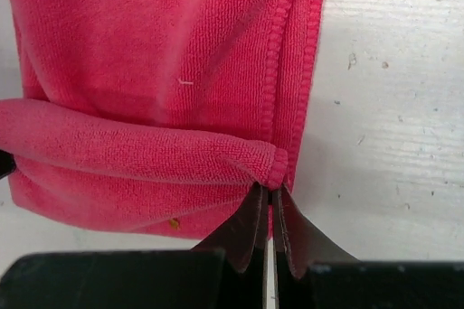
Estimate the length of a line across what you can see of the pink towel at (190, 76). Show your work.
Actual size ≈ 14.3 cm
Opposite edges: (20, 62), (309, 86)
Size in pixels = √((309 − 20)² + (86 − 62)²) = 290 px
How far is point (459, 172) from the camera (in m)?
0.172
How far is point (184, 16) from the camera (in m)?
0.152
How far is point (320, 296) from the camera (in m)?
0.032
